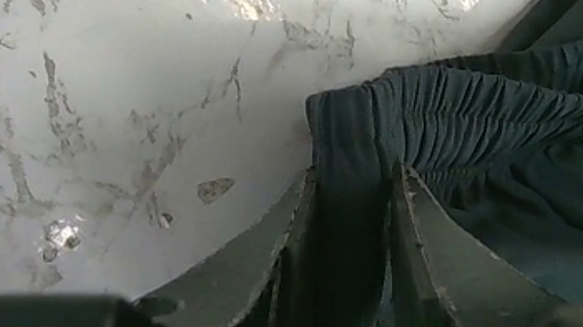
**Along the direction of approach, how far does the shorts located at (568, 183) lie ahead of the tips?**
5.0 cm

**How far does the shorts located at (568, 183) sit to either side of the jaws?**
7.9 cm right

